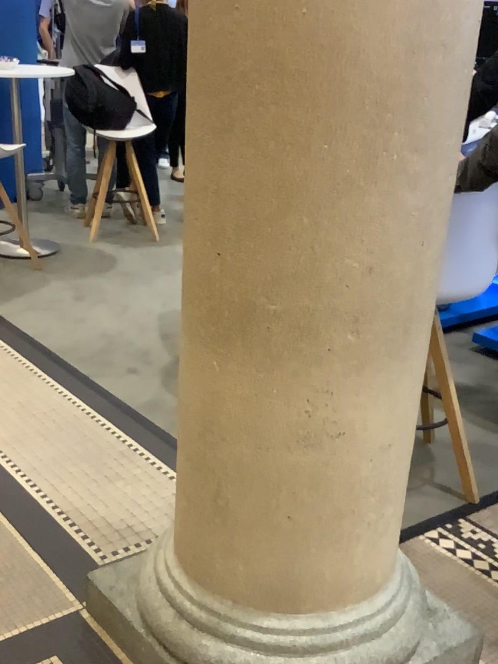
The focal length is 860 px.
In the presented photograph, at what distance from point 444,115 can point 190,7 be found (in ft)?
1.60

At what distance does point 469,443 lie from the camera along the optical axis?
3.32 metres

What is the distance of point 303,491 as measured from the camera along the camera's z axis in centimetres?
175

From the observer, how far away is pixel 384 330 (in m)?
1.67

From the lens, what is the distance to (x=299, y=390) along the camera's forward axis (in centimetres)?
167

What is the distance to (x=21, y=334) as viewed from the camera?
164 inches

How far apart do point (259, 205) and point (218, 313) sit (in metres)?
0.24

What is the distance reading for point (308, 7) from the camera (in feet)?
4.74

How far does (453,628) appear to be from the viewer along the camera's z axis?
6.89 feet

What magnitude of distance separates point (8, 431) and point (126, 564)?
113 centimetres

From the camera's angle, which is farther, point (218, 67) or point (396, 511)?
point (396, 511)

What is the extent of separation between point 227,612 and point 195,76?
1.12 meters

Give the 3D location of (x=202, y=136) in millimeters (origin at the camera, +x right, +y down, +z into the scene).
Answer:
(-86, -359, 1617)

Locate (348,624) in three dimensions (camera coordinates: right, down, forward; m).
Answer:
(0.22, 0.65, 1.89)

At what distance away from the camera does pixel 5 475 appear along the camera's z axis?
2839 mm

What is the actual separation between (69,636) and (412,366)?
1112 millimetres

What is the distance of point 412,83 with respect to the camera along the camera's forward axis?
1509 mm

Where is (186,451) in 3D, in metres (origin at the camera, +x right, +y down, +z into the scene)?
(-0.13, 0.26, 1.84)

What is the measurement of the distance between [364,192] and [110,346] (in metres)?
2.65
